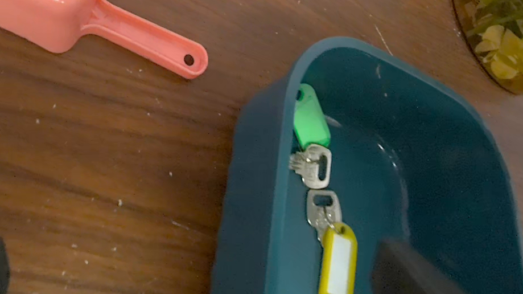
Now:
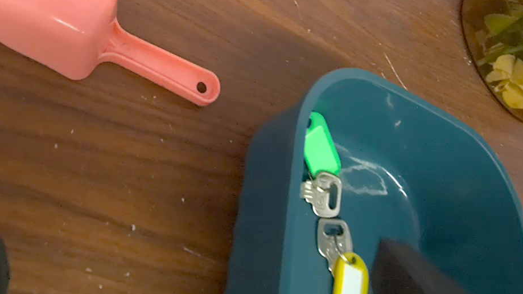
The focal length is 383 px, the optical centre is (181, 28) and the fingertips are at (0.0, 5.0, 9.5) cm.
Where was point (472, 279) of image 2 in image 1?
[459, 246]
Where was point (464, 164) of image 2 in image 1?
[454, 135]
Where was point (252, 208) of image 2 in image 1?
[241, 182]
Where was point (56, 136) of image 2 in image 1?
[37, 111]
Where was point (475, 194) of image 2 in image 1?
[463, 163]
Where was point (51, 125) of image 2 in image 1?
[32, 99]
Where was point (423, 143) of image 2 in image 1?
[413, 114]
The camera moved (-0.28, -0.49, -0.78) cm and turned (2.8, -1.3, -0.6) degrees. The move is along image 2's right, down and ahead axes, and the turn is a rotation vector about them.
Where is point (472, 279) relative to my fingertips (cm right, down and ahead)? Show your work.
In image 1: (459, 246)
Lens distortion: small
Corrected for the turn = (459, 246) rotated by (-2.8, 1.3, 0.6) degrees = (479, 279)
Parallax in x = 479 - 472 = 7 px, too small to triangulate
Depth by eye ≈ 22.5 cm
Right of the camera ≈ 17.2 cm
Down from the camera ≈ 13.7 cm
Offset = (right, down, depth) - fingertips = (17.2, 13.7, 22.5) - (0.0, 5.0, 9.5) = (17.2, 8.7, 13.0) cm
Is that point where the fingertips would close? no
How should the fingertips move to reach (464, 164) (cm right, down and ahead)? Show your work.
In image 1: (454, 135)
Lens distortion: small
Corrected for the turn = (454, 135) rotated by (-2.8, 1.3, 0.6) degrees = (470, 160)
Parallax in x = 470 - 464 = 6 px, too small to triangulate
Depth by eye ≈ 23.4 cm
Right of the camera ≈ 17.3 cm
Down from the camera ≈ 7.7 cm
Offset = (right, down, depth) - fingertips = (17.3, 7.7, 23.4) - (0.0, 5.0, 9.5) = (17.3, 2.7, 13.9) cm
Is that point where the fingertips would close? no
